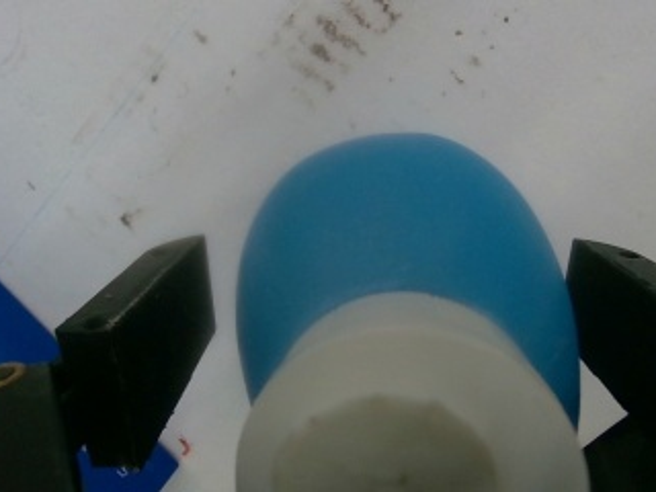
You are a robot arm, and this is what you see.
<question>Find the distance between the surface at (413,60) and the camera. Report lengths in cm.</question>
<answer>20.6</answer>
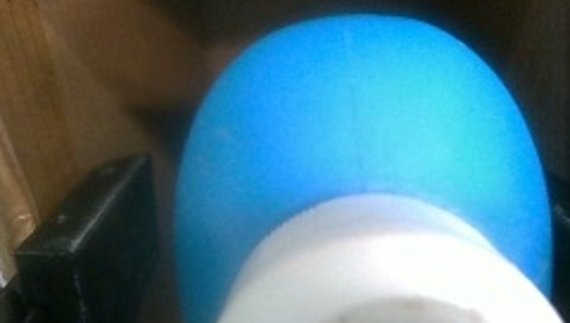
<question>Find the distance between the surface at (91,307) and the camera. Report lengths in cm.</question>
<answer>6.9</answer>
